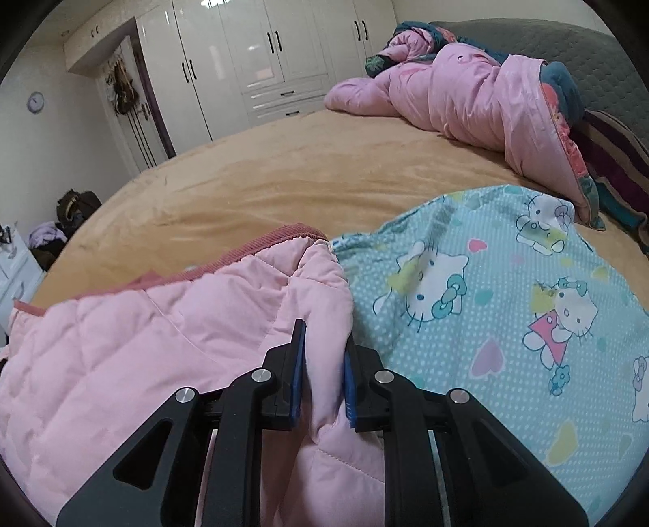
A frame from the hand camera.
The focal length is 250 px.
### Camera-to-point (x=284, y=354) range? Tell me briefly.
Somewhere near 86 mm.

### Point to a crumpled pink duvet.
(x=467, y=92)

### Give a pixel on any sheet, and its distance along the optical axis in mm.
(x=487, y=304), 187 mm

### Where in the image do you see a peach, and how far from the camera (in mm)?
I don't see a peach.

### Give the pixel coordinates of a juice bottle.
No juice bottle in view, so I can't say.

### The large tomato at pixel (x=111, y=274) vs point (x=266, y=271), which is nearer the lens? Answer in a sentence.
I can't find the large tomato in this picture.

